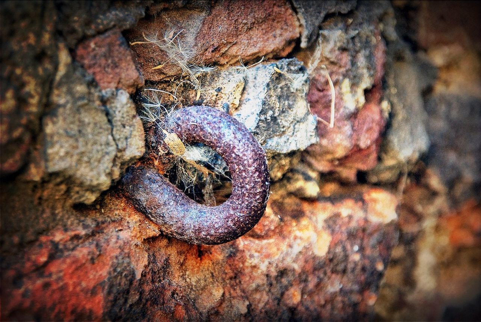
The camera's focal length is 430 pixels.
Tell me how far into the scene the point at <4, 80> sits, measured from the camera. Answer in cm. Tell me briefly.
It's 19.6 centimetres away.
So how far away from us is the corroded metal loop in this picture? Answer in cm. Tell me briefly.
Approximately 23.9 centimetres.
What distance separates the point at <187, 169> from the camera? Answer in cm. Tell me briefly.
The depth is 26.3 centimetres.
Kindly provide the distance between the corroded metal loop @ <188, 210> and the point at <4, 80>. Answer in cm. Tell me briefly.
~11.1 centimetres
